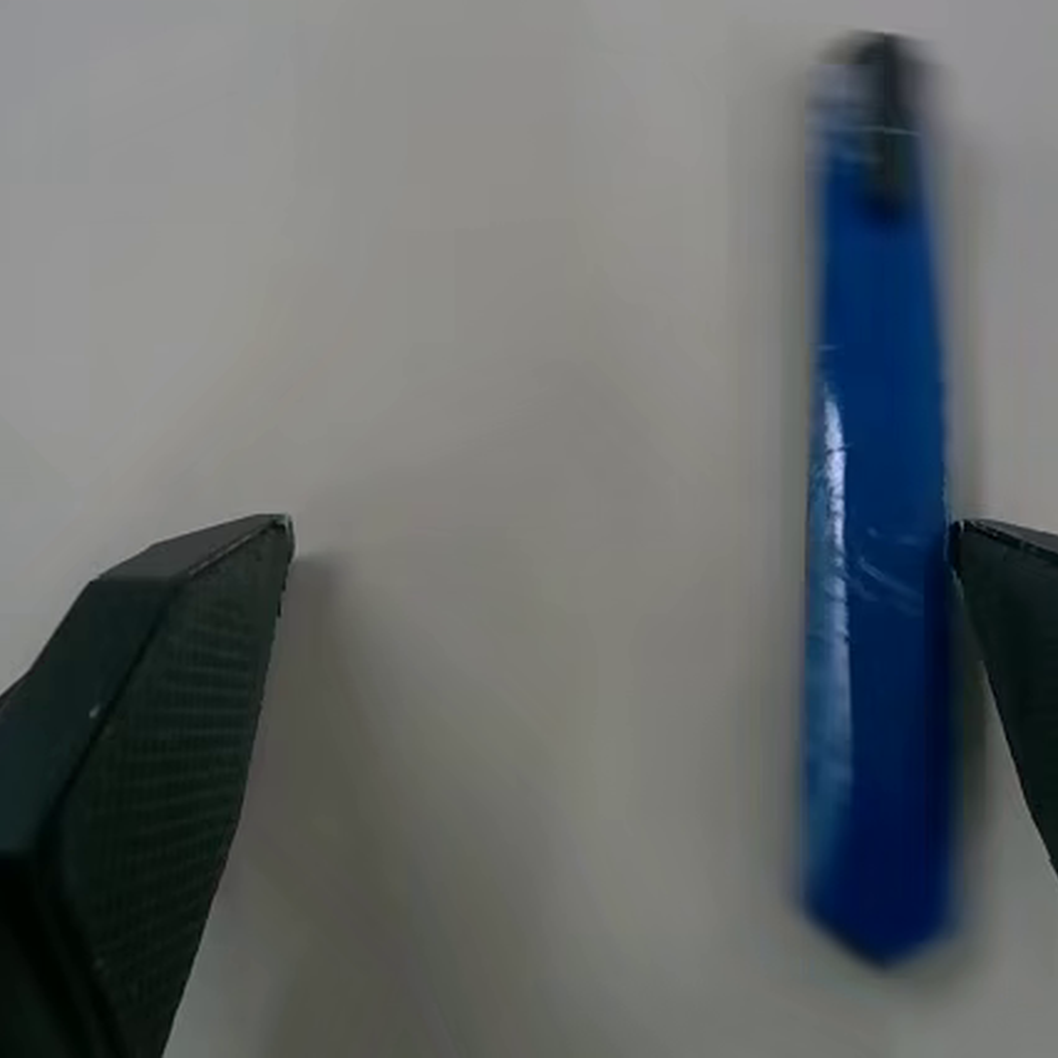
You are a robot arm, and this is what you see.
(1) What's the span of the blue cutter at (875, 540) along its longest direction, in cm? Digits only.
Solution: 10.0
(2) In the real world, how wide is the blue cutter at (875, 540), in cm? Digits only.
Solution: 1.4
